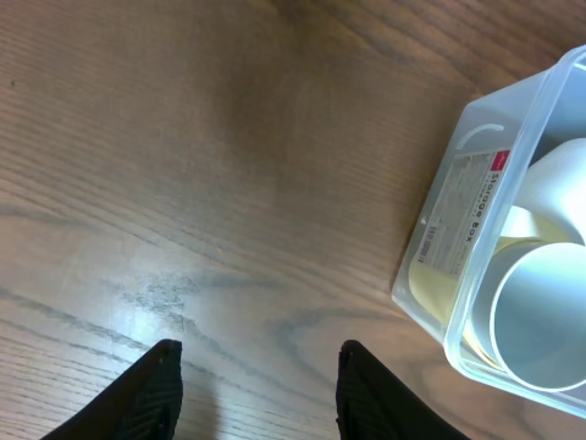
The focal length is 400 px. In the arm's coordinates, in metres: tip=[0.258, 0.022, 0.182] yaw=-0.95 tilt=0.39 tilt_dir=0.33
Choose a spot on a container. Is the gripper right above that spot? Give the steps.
Container: pixel (576, 102)
Going straight down, the gripper lands at: (218, 248)
Error right in the picture ≈ 0.205 m
Error up in the picture ≈ 0.096 m
Picture right, in the arm's axes = (cos(yaw), sin(yaw)) = (cos(-0.95), sin(-0.95)) = (0.582, -0.813)
Picture up, in the arm's axes = (-sin(yaw), cos(yaw)) = (0.813, 0.582)
Move = error right * picture right + error up * picture up = 0.205 * (0.582, -0.813) + 0.096 * (0.813, 0.582) = (0.197, -0.111) m
New position = tip + move = (0.258, 0.022) + (0.197, -0.111) = (0.455, -0.089) m
Length of the move = sqrt(0.197^2 + (-0.111)^2) = 0.226 m
Lined up (within 0.02 m)? 0.226 >= 0.02, so no
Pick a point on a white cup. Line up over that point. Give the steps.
White cup: pixel (549, 307)
Going straight down, the gripper lands at: (218, 248)
Error right in the picture ≈ 0.179 m
Error up in the picture ≈ -0.019 m
Picture right, in the arm's axes = (cos(yaw), sin(yaw)) = (cos(-0.95), sin(-0.95)) = (0.582, -0.813)
Picture up, in the arm's axes = (-sin(yaw), cos(yaw)) = (0.813, 0.582)
Move = error right * picture right + error up * picture up = 0.179 * (0.582, -0.813) + (-0.019) * (0.813, 0.582) = (0.089, -0.157) m
New position = tip + move = (0.258, 0.022) + (0.089, -0.157) = (0.347, -0.135) m
Length of the move = sqrt(0.089^2 + (-0.157)^2) = 0.180 m
Lined up before moving (within 0.02 m)? 0.180 >= 0.02, so no
